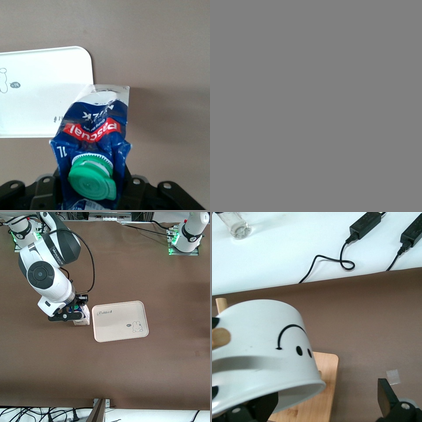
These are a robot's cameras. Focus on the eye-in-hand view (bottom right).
If the end effector wanted to touch the cup near (259, 343), how should it shift along each of its own axes? Left 50 mm, up 47 mm and back 34 mm
